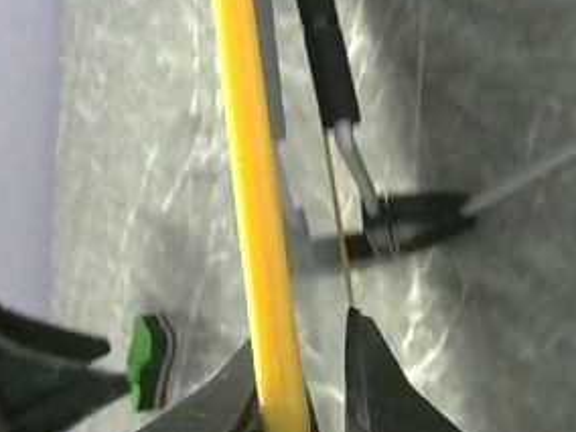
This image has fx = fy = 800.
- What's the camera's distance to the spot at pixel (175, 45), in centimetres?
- 55.4 centimetres.
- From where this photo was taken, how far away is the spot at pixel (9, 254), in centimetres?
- 88.1 centimetres.
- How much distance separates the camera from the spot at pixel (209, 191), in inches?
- 20.0 inches.
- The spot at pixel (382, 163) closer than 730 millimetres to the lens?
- Yes.
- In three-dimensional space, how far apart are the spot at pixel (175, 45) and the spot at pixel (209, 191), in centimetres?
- 11.4 centimetres.
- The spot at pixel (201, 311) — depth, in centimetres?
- 52.3 centimetres.
